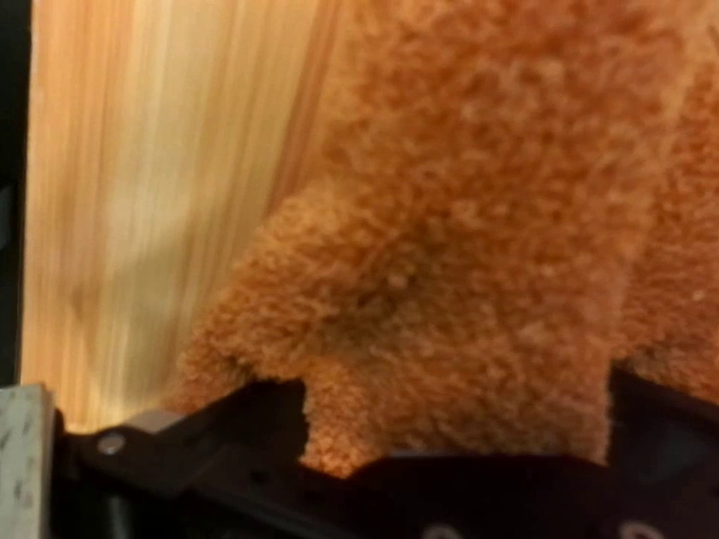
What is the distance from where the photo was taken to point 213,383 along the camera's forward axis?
0.116 m

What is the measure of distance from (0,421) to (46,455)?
1.4cm

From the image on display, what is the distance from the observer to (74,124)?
0.104 m

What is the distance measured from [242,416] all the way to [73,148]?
6.3cm

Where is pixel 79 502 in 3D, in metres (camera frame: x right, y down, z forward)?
(-0.044, 0.037, 0.084)

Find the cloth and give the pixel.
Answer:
(479, 246)

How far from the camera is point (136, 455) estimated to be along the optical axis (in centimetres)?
8.7

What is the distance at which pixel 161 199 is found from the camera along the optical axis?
0.112 meters

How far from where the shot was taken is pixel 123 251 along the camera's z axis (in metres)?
0.117

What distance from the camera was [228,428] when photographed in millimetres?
101

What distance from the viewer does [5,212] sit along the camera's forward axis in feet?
2.105

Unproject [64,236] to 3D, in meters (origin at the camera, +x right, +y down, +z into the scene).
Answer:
(-0.064, -0.007, 0.115)

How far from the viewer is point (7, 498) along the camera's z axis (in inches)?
3.04
